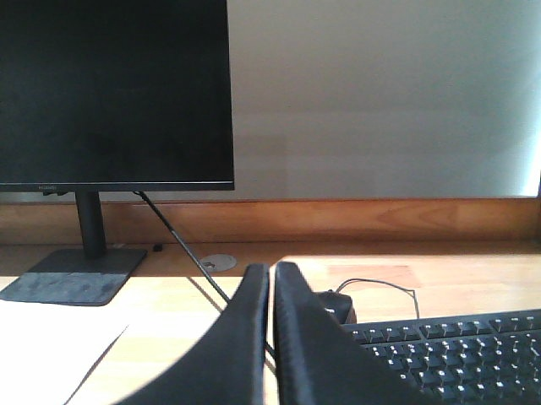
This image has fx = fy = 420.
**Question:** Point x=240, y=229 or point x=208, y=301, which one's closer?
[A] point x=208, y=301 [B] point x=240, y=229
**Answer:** [A] point x=208, y=301

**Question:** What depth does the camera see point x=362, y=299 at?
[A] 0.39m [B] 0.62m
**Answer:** [B] 0.62m

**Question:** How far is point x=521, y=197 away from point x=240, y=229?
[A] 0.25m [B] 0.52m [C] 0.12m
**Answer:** [B] 0.52m

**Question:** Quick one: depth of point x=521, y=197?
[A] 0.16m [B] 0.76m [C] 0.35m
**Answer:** [B] 0.76m

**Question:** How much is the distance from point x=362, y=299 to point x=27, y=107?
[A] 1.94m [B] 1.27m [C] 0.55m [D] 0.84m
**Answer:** [C] 0.55m

